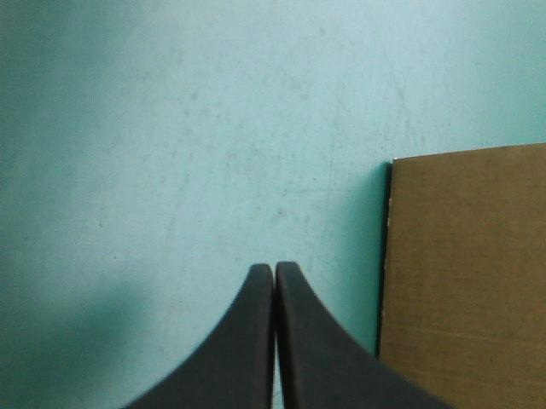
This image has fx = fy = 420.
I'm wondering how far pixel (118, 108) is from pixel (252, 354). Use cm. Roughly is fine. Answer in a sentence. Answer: Pixel (252, 354) and pixel (118, 108) are 15 cm apart.
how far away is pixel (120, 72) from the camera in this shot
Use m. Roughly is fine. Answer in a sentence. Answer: In camera coordinates, pixel (120, 72) has a depth of 0.20 m.
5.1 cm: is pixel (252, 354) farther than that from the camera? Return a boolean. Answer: True
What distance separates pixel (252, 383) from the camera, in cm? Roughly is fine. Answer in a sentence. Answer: The camera is separated from pixel (252, 383) by 6 cm.
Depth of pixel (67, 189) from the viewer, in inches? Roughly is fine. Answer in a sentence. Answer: Measured from the camera, pixel (67, 189) is 7 in away.
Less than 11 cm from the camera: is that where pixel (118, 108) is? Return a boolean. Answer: False
